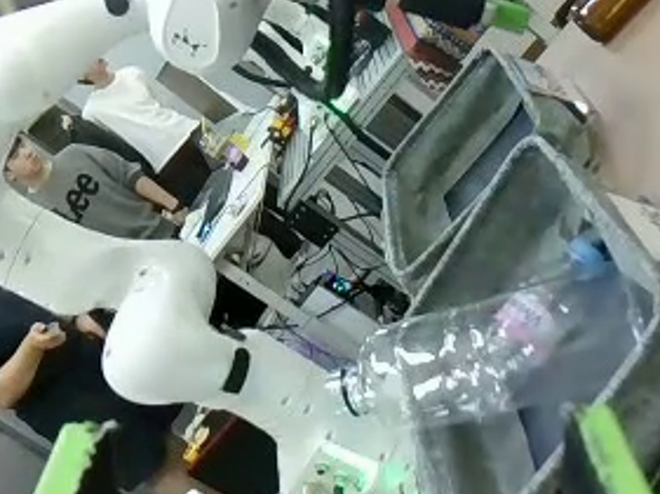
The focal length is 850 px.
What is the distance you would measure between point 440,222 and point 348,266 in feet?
5.635

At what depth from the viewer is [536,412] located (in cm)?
65.1

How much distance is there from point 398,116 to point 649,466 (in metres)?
2.136

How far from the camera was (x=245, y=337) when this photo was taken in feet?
3.650

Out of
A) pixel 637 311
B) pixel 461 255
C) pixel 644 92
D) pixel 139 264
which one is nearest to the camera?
pixel 637 311

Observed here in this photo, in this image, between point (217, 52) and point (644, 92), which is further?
point (644, 92)

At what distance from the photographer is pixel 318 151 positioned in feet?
7.679

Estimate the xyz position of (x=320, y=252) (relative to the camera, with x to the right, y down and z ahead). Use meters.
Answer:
(-0.030, 0.020, 2.728)

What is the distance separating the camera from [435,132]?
1068mm

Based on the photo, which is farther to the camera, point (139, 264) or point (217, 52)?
point (139, 264)

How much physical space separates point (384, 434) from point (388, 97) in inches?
54.95

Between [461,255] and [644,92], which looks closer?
[461,255]

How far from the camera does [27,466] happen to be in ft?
11.304

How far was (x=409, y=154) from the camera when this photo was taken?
3.561ft

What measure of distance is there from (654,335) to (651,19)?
0.543 metres

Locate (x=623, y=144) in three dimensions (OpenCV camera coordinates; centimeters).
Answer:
(27.7, -9.4, 76.8)

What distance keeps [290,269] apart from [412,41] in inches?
36.58

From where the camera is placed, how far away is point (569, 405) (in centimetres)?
59.3

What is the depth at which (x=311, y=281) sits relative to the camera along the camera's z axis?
2773 mm

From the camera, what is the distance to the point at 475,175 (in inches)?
40.28

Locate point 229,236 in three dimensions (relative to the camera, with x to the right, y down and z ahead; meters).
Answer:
(-0.279, -0.028, 2.344)

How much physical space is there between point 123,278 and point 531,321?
58.1cm

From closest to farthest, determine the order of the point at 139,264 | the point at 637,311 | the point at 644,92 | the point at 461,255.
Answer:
the point at 637,311, the point at 461,255, the point at 644,92, the point at 139,264
